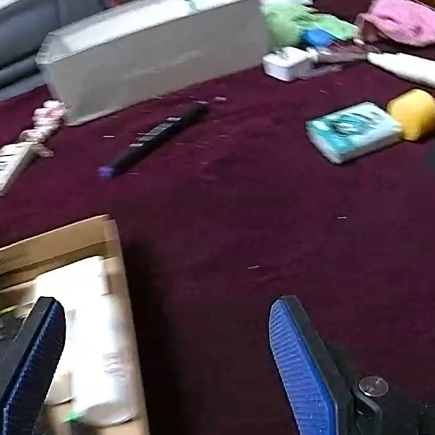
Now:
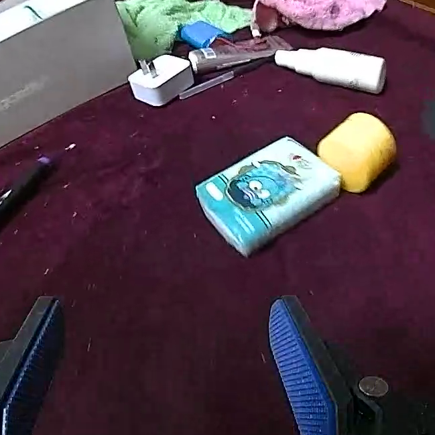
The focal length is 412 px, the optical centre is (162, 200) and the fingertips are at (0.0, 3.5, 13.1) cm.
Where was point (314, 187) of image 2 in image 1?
[384, 129]
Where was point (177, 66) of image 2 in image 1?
[301, 55]
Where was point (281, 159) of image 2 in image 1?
[364, 113]
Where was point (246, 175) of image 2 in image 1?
[340, 119]
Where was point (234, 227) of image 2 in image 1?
[330, 142]
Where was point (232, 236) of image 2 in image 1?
[329, 148]
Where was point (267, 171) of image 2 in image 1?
[354, 118]
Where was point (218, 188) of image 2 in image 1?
[321, 123]
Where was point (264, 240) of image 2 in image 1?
[349, 155]
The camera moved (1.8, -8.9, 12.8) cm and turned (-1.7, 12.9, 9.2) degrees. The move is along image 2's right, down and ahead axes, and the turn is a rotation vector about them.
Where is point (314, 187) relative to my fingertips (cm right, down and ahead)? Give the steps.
In image 1: (384, 129)
Lens distortion: too large to triangulate
Estimated depth ≈ 22.5 cm
Right of the camera ≈ 8.7 cm
Down from the camera ≈ -0.8 cm
From the fingertips = (right, down, depth) − fingertips = (8.7, -0.8, 22.5) − (0.0, 3.5, 13.1) = (8.7, -4.3, 9.4) cm
Would the fingertips close on that exact spot? no
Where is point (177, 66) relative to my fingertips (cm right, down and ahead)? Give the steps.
In image 1: (301, 55)
Lens distortion: too large to triangulate
Estimated depth ≈ 34.9 cm
Right of the camera ≈ 1.3 cm
Down from the camera ≈ -11.9 cm
From the fingertips = (right, down, depth) − fingertips = (1.3, -11.9, 34.9) − (0.0, 3.5, 13.1) = (1.3, -15.4, 21.8) cm
Would the fingertips close on that exact spot? no
